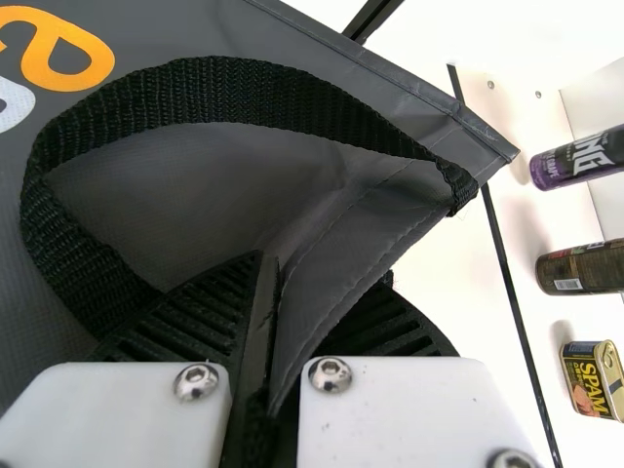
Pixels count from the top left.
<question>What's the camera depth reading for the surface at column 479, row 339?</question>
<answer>45.2 centimeters</answer>
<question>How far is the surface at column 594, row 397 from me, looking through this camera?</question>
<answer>49.0 centimeters</answer>
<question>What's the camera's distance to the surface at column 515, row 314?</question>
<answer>49.6 centimeters</answer>
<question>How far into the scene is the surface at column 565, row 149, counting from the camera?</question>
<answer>52.4 centimeters</answer>
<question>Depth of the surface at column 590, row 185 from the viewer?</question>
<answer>67.3 centimeters</answer>
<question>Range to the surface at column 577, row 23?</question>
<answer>51.2 centimeters</answer>
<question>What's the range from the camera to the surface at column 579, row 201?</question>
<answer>64.8 centimeters</answer>
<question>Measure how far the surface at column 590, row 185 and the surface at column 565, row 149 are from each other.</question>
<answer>21.1 centimeters</answer>
